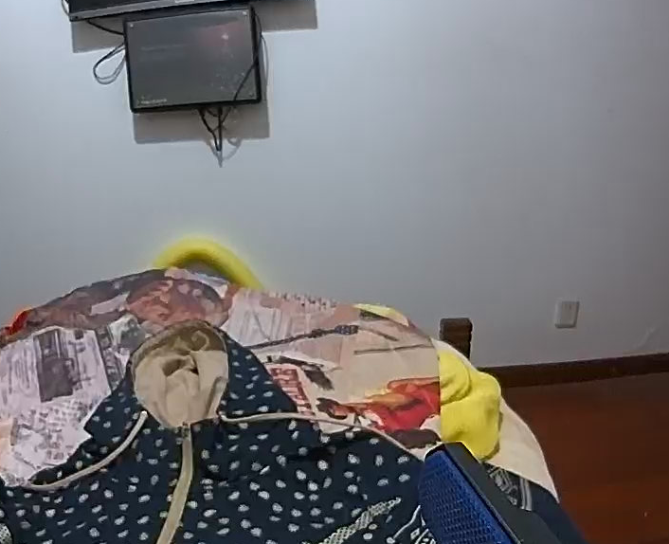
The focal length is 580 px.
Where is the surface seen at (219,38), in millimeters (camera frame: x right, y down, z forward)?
(-306, -680, 1576)

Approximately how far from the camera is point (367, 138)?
5.758ft

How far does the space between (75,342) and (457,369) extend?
0.622m

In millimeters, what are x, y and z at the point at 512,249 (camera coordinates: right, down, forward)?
(597, -72, 1879)

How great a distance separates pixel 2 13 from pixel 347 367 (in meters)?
1.627

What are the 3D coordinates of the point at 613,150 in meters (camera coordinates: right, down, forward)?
(0.984, -0.401, 1.816)

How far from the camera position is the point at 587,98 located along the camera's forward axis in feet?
5.799

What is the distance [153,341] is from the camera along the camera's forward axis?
841mm

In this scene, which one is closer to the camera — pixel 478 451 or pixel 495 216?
pixel 478 451

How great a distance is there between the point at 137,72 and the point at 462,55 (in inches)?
39.27

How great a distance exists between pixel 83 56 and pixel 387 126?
3.186 feet

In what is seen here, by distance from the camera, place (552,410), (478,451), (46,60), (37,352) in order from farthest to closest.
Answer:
(552,410) > (46,60) > (37,352) > (478,451)

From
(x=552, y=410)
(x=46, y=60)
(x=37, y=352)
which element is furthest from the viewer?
(x=552, y=410)

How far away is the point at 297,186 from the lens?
1780mm

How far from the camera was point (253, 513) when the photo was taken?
53.0 cm

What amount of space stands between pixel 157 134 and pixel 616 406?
1.772 meters

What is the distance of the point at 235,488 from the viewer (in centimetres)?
56.9

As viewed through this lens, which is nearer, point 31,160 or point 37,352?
point 37,352

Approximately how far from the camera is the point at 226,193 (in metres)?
1.773

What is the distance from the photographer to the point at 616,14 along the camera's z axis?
1.706 meters

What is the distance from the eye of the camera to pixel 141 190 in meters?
1.750

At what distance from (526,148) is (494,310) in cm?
53.8
